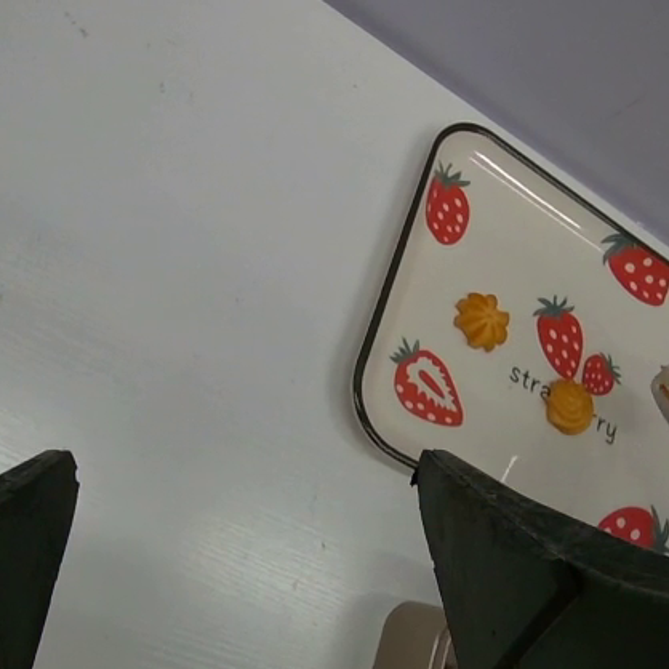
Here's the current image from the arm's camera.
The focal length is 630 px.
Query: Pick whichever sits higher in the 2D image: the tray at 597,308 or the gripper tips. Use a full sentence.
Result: In the 2D image, the tray at 597,308 appears higher than the gripper tips.
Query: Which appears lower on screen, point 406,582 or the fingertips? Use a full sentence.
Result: Point 406,582 is lower in the shot.
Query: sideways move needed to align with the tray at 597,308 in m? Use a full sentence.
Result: The left/right gap between the gripper fingers and the tray at 597,308 measures 0.266 m right.
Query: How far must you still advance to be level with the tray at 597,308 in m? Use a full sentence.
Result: Along the tool axis, the tray at 597,308 sits beyond the tool tip by 0.280 m.
